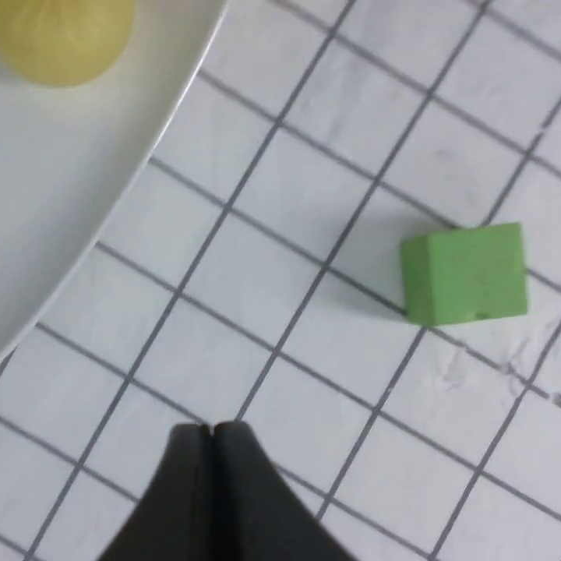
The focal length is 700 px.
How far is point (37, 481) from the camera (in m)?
0.302
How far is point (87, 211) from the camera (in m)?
0.294
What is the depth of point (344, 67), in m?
0.303
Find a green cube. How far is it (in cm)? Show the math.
Pixel: (461, 263)
Endpoints: (404, 283), (525, 268)
Apparent size = sqrt((525 - 404)^2 + (283 - 268)^2) = 122 px
True size ≈ 4.6 cm
Depth = focal length * true size / apparent size = 700 * 4.6 / 122 = 26.4 cm
